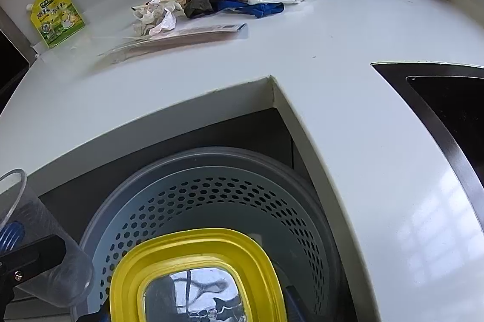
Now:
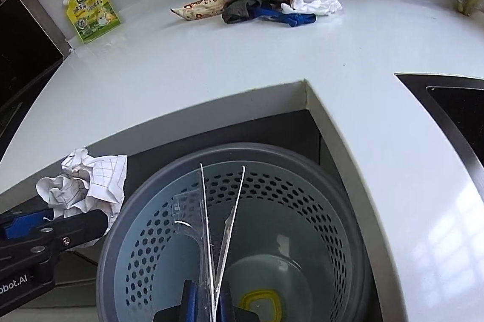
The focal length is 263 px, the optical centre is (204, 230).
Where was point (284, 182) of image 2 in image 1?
[255, 186]
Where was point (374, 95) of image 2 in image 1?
[348, 89]
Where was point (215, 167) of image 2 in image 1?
[181, 174]
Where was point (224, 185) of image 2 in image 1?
[192, 192]
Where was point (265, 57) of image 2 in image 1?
[228, 54]
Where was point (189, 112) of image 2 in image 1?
[148, 120]
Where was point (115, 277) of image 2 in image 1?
[88, 295]
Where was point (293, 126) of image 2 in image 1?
[262, 125]
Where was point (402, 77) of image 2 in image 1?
[378, 67]
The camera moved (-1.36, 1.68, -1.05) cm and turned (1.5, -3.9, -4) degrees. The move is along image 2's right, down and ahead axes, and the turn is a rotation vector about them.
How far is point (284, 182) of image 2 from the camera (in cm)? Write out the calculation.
Match in image 1: (255, 186)
Lens distortion: small
Corrected for the turn = (255, 186) rotated by (-1.5, 3.9, 4) degrees = (276, 197)
Disparity in y = 197 - 182 = 15 px
Pixels from centre = 197 - 230 = -33 px
Depth = (focal length * move down - pixels from centre * move ahead) / disparity = (263 * 1.68 - (-33) * (-1.05)) / 15 = (441.84 - 34.65) / 15 = 407.19 / 15 = 27.1 cm
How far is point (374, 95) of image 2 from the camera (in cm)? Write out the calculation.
Match in image 1: (348, 89)
Lens distortion: too large to triangulate
Estimated depth: about 16.2 cm
